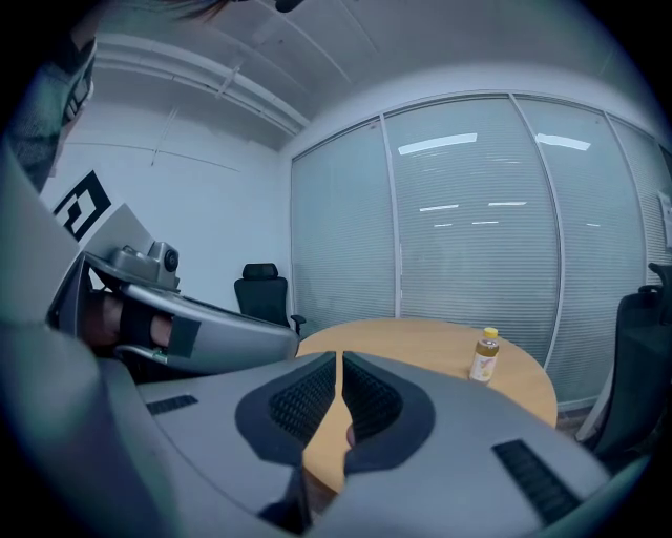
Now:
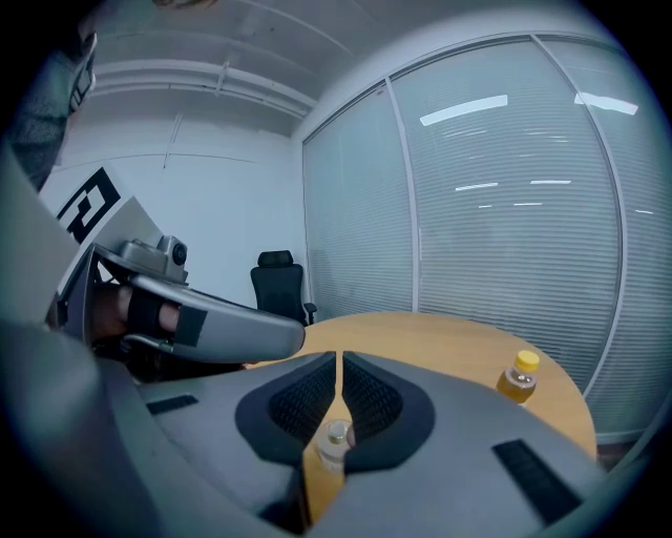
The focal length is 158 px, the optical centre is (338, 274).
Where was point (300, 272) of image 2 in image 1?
[285, 285]
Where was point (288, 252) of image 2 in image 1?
[273, 265]
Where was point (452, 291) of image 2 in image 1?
[427, 299]
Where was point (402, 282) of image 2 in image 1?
[386, 293]
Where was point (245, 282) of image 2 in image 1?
[229, 294]
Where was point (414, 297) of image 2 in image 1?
[396, 306]
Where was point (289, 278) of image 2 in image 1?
[273, 291]
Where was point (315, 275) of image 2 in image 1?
[299, 288]
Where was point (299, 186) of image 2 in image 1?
[286, 201]
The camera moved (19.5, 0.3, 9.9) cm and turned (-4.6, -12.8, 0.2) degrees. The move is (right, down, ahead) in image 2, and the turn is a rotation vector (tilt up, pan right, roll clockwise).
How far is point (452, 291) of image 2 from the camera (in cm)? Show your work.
Same point in image 1: (427, 299)
Lens distortion: too large to triangulate
Depth by eye ≈ 70.4 cm
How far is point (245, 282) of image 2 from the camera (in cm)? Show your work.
Same point in image 1: (229, 294)
Lens distortion: too large to triangulate
Depth by eye ≈ 143.1 cm
